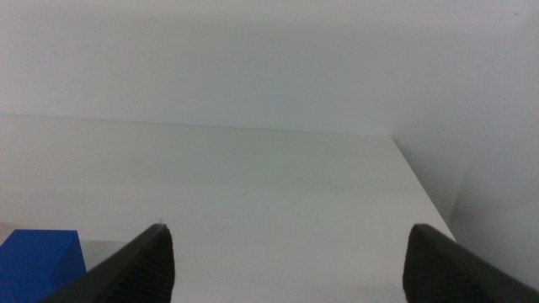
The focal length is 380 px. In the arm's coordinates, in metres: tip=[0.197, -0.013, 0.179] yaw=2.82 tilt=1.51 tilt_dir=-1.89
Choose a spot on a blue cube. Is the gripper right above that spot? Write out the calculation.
Blue cube: at (41, 263)
Spot straight below the gripper: below the image
Offset right in the image ≈ -0.166 m
Offset up in the image ≈ 0.123 m
Image right, in the arm's axes = (cos(yaw), sin(yaw)) = (cos(2.82), sin(2.82)) = (-0.949, 0.316)
Image up, in the arm's axes = (-sin(yaw), cos(yaw)) = (-0.316, -0.949)
Move = offset right × image right + offset up × image up = -0.166 × (-0.949, 0.316) + 0.123 × (-0.316, -0.949) = (0.119, -0.169) m
Target = tip + move = (0.197, -0.013) + (0.119, -0.169) = (0.316, -0.182) m
Distance to move = √(0.119² + (-0.169)²) = 0.207 m
Lined up (within 0.02 m)? 0.207 ≥ 0.02, so no
